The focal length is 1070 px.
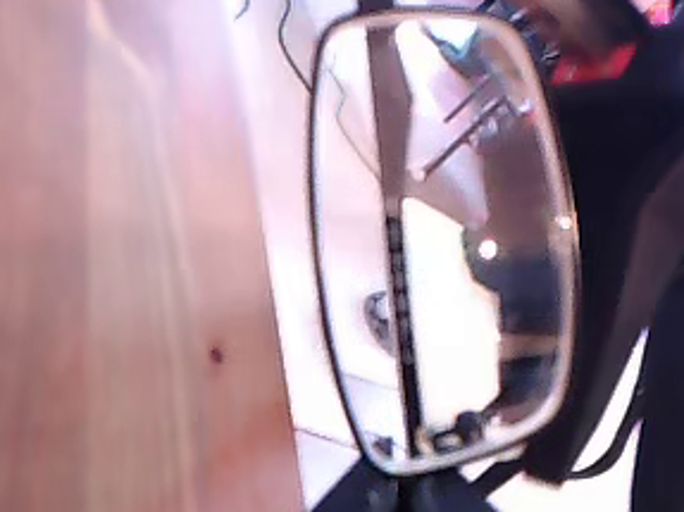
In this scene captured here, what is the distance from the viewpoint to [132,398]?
1.166ft

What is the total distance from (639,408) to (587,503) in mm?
247

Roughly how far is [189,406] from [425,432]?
265 mm

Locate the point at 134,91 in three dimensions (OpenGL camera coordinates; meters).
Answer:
(-0.089, 0.071, -0.467)

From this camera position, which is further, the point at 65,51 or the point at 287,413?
the point at 65,51

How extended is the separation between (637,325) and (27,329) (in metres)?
0.208

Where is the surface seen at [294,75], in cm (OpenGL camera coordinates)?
(-10.0, 38.1, -226.2)

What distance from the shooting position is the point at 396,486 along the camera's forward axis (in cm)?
12.0

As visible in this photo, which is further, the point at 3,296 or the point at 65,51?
the point at 65,51

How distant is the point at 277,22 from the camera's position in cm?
233.8

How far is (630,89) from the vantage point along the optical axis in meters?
0.209

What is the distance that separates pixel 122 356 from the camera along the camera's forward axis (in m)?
0.364

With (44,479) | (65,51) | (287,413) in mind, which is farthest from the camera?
(65,51)

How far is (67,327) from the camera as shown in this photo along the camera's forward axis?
0.356 meters

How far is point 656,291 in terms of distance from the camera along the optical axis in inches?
8.30

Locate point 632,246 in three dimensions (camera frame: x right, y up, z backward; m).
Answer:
(0.056, 0.002, -0.204)

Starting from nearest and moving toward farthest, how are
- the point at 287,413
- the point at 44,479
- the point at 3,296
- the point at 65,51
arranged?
the point at 44,479 → the point at 3,296 → the point at 287,413 → the point at 65,51

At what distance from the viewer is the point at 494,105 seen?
0.395ft

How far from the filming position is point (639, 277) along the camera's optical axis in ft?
0.679

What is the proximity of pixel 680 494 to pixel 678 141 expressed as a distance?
8.0 cm

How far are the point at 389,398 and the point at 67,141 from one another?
32.9 cm

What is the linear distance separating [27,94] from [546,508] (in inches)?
10.76
